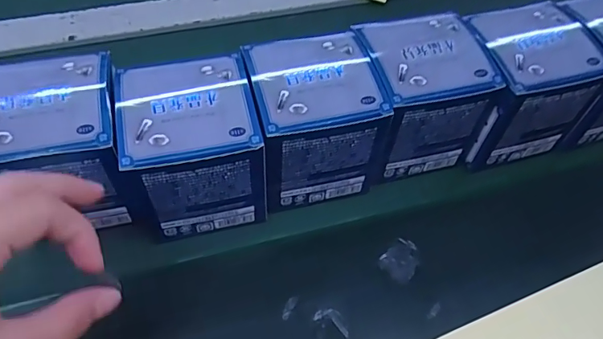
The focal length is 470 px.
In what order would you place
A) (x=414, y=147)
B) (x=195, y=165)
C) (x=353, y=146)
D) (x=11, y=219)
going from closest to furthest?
(x=11, y=219) → (x=195, y=165) → (x=353, y=146) → (x=414, y=147)

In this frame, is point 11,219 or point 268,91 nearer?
point 11,219

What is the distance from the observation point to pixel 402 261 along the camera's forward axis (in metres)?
0.33

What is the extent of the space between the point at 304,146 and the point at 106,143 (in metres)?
0.12

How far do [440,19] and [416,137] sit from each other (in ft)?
0.29

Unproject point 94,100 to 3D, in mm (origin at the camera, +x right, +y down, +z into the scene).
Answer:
(-121, -41, 275)

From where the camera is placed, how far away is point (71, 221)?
0.18 meters

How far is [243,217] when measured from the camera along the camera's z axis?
1.083ft

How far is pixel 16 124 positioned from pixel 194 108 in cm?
9.9

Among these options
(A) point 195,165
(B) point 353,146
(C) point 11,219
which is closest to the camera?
(C) point 11,219

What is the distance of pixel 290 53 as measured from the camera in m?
0.31

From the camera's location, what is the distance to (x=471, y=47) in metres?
0.32

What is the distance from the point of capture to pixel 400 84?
0.30 meters

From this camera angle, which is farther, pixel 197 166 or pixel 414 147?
pixel 414 147

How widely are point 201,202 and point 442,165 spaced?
0.19 meters

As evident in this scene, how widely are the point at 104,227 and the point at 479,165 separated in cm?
28.3

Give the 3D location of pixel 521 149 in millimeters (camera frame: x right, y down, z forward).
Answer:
(173, -15, 369)

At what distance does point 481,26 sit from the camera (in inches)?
13.08

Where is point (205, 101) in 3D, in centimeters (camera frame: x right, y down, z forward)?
(-5.7, -4.1, 28.0)

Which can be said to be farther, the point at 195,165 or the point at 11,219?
the point at 195,165

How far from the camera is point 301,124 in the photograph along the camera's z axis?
280mm

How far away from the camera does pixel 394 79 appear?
30.1 cm

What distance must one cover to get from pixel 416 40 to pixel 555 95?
0.333 feet
